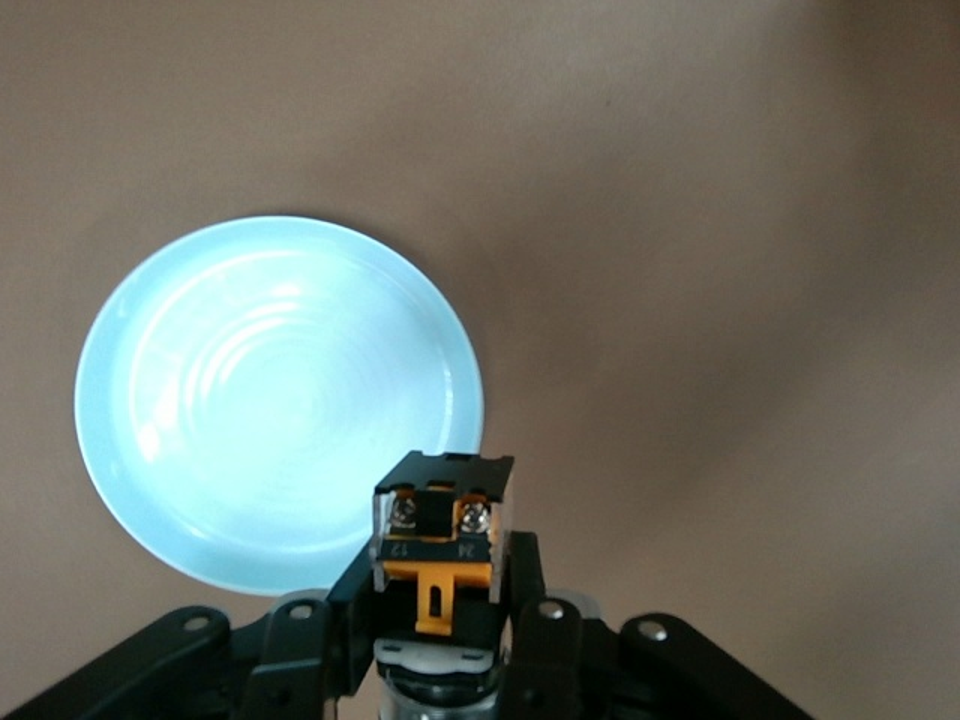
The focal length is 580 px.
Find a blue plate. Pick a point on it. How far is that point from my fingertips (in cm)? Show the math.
Where the fingertips would meet: at (448, 586), depth ≈ 16.4 cm
Blue plate: at (275, 359), depth ≈ 28.3 cm
Ahead = object depth - fingertip depth = 28.3 - 16.4 = 11.9 cm
Right of the fingertips ≈ -9.2 cm
Down from the fingertips ≈ -6.6 cm
Straight-line distance = sqrt(ahead^2 + right^2 + down^2) = sqrt(11.9^2 + (-9.2)^2 + (-6.6)^2) = 16.4 cm
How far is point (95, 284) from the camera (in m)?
0.27
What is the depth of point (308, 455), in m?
0.29
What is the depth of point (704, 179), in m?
0.32
